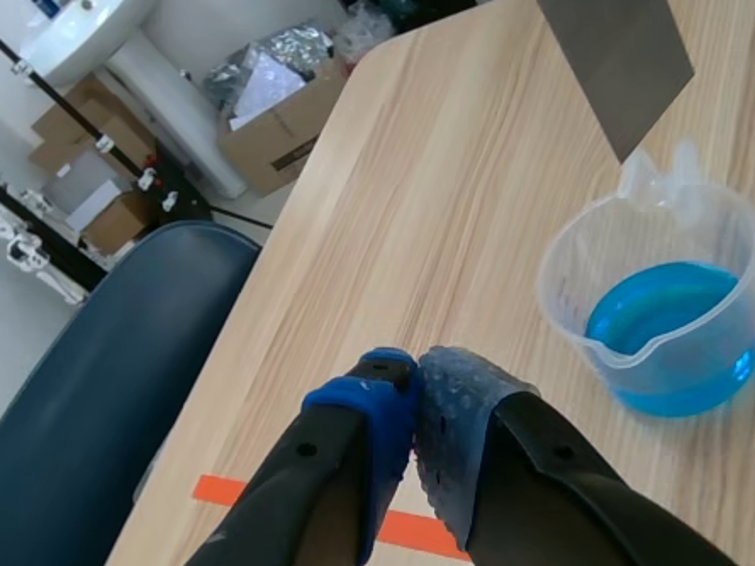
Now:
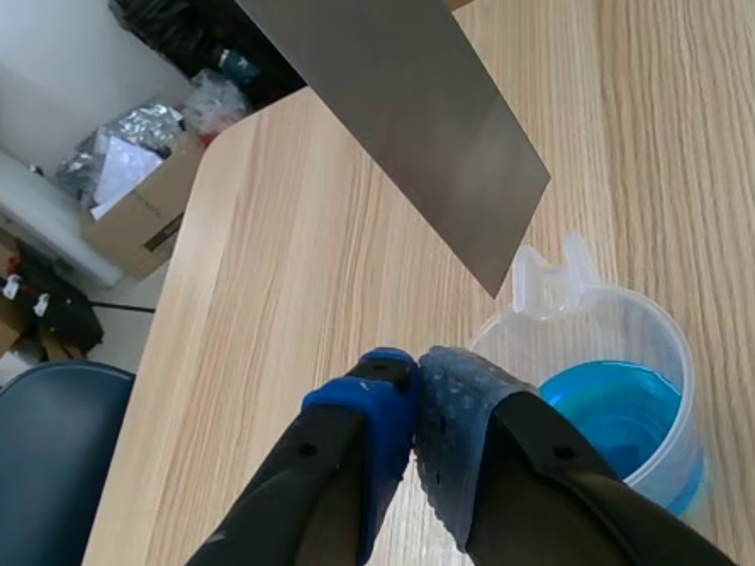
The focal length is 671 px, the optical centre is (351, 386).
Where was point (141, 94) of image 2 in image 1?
[298, 15]
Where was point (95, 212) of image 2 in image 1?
[233, 124]
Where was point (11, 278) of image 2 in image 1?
[147, 171]
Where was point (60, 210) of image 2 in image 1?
[200, 117]
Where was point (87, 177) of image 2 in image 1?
[231, 88]
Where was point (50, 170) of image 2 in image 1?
[198, 77]
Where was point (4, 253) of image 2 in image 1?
[143, 149]
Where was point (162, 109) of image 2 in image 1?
[314, 33]
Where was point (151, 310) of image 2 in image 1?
[269, 226]
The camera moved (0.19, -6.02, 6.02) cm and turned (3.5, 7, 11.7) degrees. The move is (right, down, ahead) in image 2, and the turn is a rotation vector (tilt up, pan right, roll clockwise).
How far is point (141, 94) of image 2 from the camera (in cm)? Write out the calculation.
In image 1: (298, 15)
Lens distortion: small
With the camera's turn undone = (298, 15) rotated by (-3.5, -7, -11.7) degrees = (148, 85)
Parallax in y = 85 - 94 = -9 px, too small to triangulate
Estimated depth ~ 232.0 cm
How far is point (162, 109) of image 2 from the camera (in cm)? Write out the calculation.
In image 1: (314, 33)
Lens distortion: small
With the camera's turn undone = (314, 33) rotated by (-3.5, -7, -11.7) degrees = (167, 100)
Parallax in y = 100 - 109 = -9 px, too small to triangulate
Estimated depth ~ 212.4 cm
